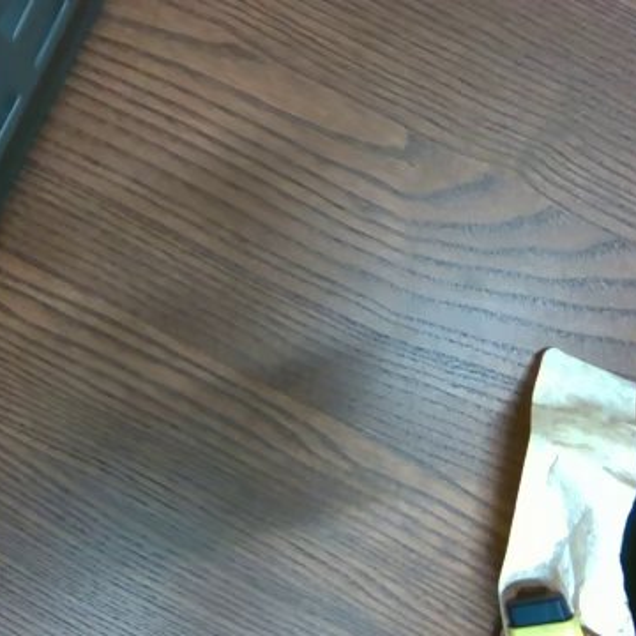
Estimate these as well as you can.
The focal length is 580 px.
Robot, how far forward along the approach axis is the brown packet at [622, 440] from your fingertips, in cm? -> 10.9 centimetres
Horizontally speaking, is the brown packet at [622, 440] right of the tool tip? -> yep
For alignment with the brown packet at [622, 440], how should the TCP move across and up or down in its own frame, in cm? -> right by 12.9 centimetres / down by 6.8 centimetres
